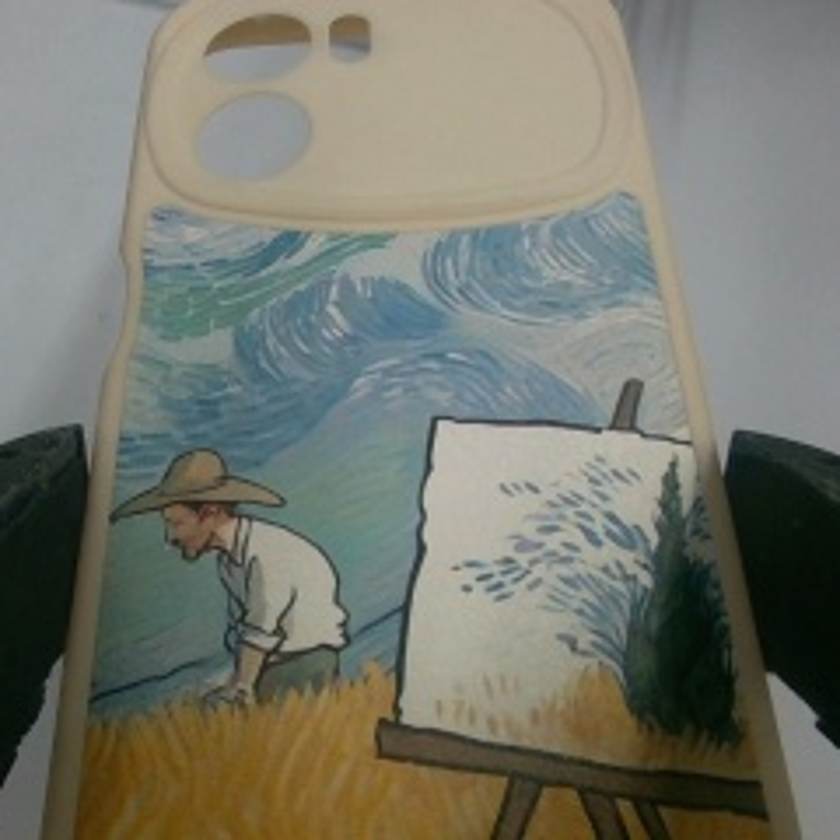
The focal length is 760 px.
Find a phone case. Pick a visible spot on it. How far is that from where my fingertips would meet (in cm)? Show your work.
Where the fingertips would meet: pixel (400, 470), depth ≈ 11.4 cm
Phone case: pixel (411, 642), depth ≈ 7.6 cm
Ahead = object depth - fingertip depth = 7.6 - 11.4 = -3.8 cm
Right of the fingertips ≈ -0.2 cm
Down from the fingertips ≈ 1.5 cm
Total distance = √(ahead² + right² + down²) = √((-3.8)² + (-0.2)² + 1.5²) = 4.1 cm
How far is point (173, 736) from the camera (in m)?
0.07
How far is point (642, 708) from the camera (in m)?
0.07
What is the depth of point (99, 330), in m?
0.23
